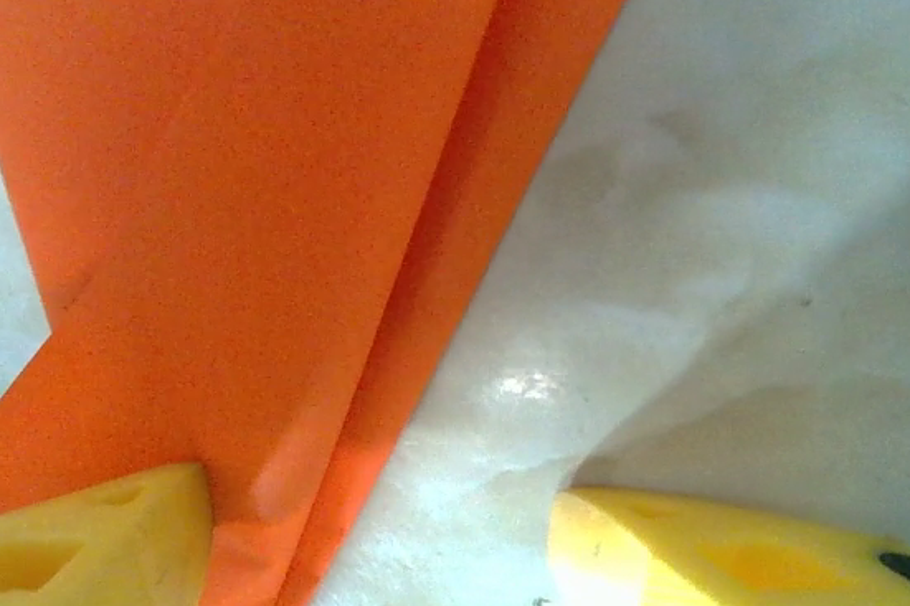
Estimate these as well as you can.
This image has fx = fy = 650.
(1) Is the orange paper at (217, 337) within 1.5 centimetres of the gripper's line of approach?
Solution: No
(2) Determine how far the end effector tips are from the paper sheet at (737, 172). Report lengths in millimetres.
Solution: 61 millimetres
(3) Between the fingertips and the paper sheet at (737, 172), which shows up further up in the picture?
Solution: The paper sheet at (737, 172)
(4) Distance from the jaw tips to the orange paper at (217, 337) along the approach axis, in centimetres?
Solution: 0.6 centimetres
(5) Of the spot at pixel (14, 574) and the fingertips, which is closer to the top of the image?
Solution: The fingertips
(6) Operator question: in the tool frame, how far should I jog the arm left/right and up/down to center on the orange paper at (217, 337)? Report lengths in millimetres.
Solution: Left by 27 millimetres and up by 23 millimetres
